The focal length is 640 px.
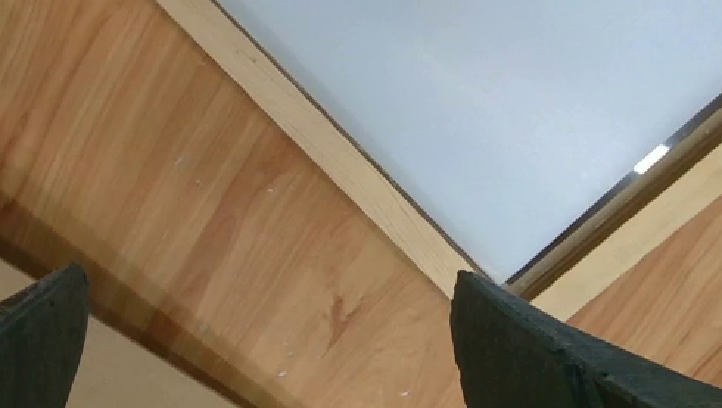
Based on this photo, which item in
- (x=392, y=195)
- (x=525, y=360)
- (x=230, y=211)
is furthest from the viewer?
(x=230, y=211)

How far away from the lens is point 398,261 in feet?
0.893

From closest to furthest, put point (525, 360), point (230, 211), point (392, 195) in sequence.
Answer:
point (525, 360) < point (392, 195) < point (230, 211)

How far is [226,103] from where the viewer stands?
25.8 cm

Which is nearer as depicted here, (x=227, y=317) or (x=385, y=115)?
(x=385, y=115)

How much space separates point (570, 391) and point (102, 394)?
218 mm

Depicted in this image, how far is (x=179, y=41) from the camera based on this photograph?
253 mm

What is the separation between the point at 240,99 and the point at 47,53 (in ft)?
0.278

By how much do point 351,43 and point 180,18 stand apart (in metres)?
0.066

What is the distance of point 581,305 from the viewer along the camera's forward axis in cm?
25.5

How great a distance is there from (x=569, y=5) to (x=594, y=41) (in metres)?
0.017

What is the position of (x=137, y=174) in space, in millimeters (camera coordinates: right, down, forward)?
(-96, -13, 263)

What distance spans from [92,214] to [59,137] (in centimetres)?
3.6

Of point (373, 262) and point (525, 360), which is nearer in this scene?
point (525, 360)

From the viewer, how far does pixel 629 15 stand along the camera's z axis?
0.820 ft

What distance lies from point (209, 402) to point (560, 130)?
0.178m

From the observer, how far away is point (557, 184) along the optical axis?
25.9 cm

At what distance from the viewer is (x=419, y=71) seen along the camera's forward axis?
0.251 meters

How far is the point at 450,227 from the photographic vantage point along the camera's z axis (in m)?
0.261

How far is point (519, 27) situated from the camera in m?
0.250

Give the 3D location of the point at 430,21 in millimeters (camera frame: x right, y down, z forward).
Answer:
(26, -70, 248)

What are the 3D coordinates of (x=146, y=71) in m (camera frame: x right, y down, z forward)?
(-0.089, -0.055, 0.255)
